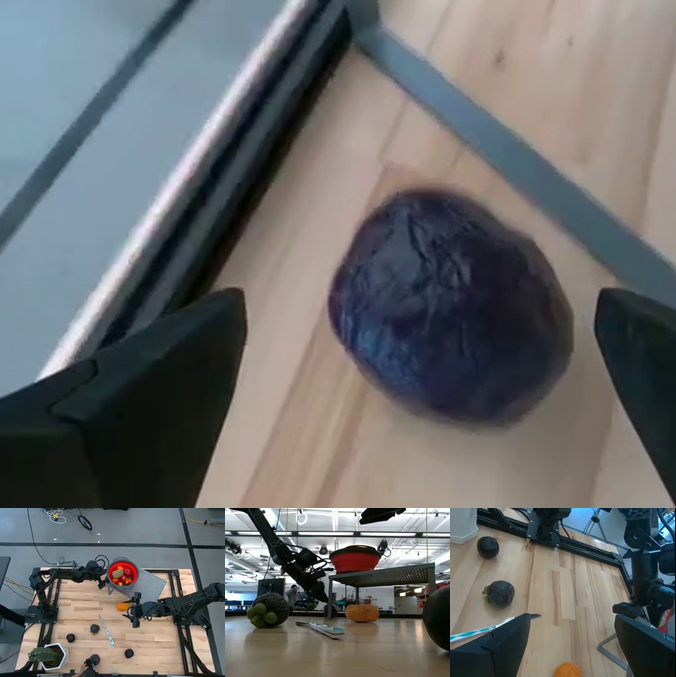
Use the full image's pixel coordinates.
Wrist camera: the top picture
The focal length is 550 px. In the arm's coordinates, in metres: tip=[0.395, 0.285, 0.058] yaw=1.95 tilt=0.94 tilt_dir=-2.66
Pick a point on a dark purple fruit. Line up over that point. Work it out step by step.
Dark purple fruit: at (451, 305)
Going straight down, the gripper lands at: (430, 337)
Error right in the picture ≈ 0.005 m
Error up in the picture ≈ 0.005 m
Picture right, in the arm's axes = (cos(yaw), sin(yaw)) = (cos(1.95), sin(1.95)) = (-0.370, 0.929)
Picture up, in the arm's axes = (-sin(yaw), cos(yaw)) = (-0.929, -0.370)
Move = error right · picture right + error up · picture up = 0.005 · (-0.370, 0.929) + 0.005 · (-0.929, -0.370) = (-0.006, 0.003) m
New position = tip + move = (0.395, 0.285) + (-0.006, 0.003) = (0.389, 0.288) m
Length of the move = √((-0.006)² + 0.003²) = 0.007 m
Lined up already (within 0.02 m)? 0.007 < 0.02, so yes
